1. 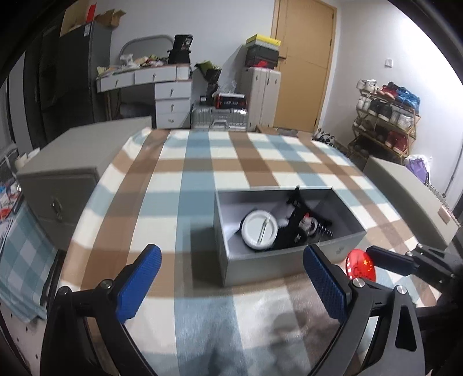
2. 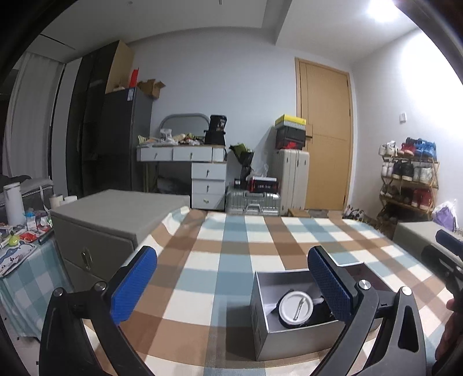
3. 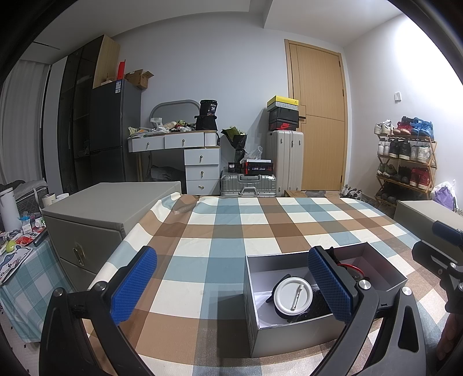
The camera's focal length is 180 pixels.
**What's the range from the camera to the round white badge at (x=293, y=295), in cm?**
15.8 centimeters

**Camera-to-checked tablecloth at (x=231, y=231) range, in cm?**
37.6 centimeters

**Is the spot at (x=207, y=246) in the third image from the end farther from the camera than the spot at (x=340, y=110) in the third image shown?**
nope

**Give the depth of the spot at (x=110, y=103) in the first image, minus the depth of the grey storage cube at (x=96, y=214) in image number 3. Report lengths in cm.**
102.6 centimeters

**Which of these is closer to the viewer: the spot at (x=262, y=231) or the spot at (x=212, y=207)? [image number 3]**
the spot at (x=262, y=231)

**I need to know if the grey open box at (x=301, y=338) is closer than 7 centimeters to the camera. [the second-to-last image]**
nope

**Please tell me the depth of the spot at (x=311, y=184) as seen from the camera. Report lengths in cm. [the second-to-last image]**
220.1 centimeters

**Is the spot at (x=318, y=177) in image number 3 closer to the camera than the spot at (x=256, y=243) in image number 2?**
nope

